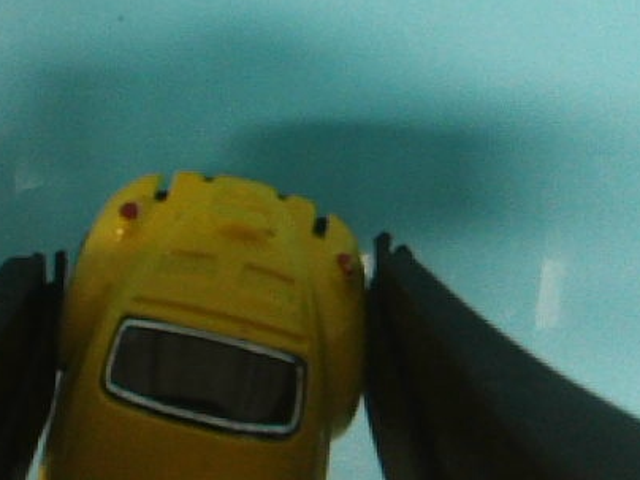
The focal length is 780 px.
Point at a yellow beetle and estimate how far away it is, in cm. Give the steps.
Location: (214, 317)
Edges: (61, 348), (359, 392)
Apparent span = sqrt((359 - 61)^2 + (392 - 348)^2) = 301 px
Physical span ≈ 4.2 cm
Distance from the camera = focal length * physical span / apparent span = 780 * 4.2 / 301 = 10.9 cm
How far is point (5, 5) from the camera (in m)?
0.147
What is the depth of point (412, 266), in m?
0.111
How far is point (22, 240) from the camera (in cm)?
15.1
